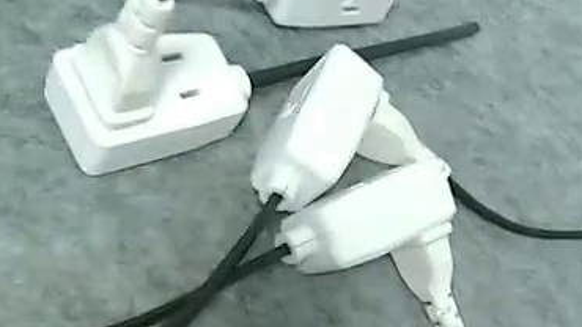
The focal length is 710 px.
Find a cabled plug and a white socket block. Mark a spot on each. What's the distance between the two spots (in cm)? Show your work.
Cabled plug: at (137, 95), depth ≈ 17.7 cm
White socket block: at (200, 99), depth ≈ 20.0 cm
Difference across the image ≈ 1.1 cm
Depth difference = 20.0 − 17.7 = 2.3 cm
Total distance = √(difference across the image² + depth difference²) = √(1.1² + 2.3²) = 2.5 cm
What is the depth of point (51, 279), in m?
0.180
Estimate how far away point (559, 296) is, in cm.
27.7
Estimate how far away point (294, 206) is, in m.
0.208
